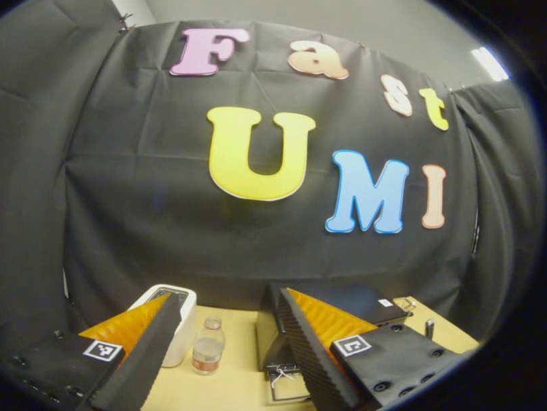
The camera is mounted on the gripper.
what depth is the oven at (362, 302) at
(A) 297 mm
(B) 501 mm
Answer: B
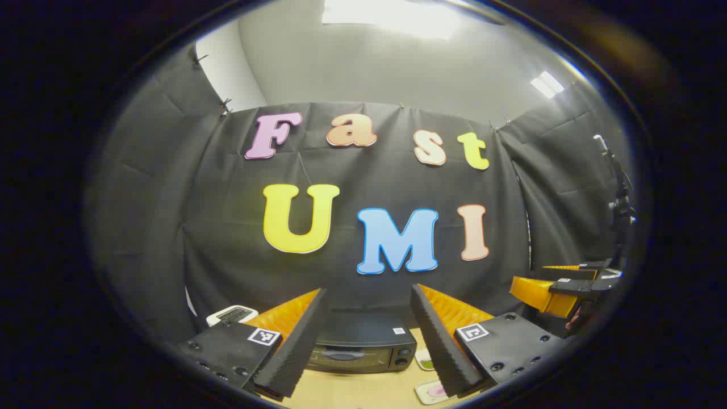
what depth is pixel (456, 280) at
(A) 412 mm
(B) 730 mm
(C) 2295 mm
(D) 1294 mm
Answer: B
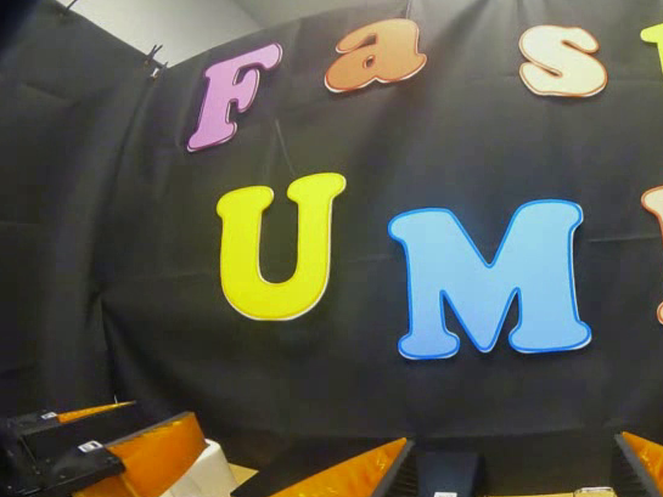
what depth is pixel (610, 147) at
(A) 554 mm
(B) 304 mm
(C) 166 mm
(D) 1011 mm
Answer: A
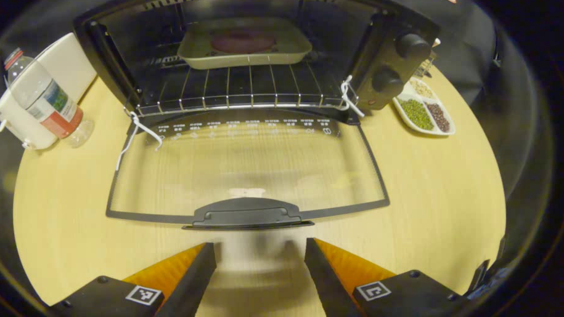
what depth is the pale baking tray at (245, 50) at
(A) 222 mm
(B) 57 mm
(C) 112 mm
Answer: A
